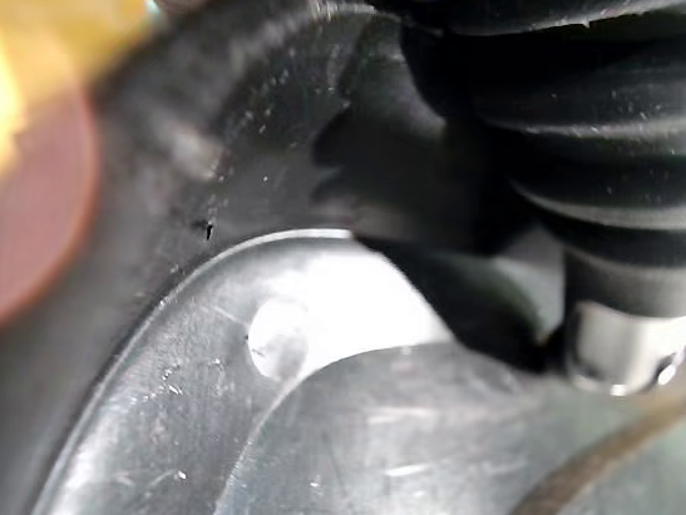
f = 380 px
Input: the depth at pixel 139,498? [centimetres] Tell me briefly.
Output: Looking through the camera, pixel 139,498 is about 6.5 cm away.
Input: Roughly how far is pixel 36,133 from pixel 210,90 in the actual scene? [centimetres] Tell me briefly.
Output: The distance from pixel 36,133 to pixel 210,90 is 3.0 cm.
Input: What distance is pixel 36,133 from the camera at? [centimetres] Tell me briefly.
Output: The depth of pixel 36,133 is 7.0 cm.
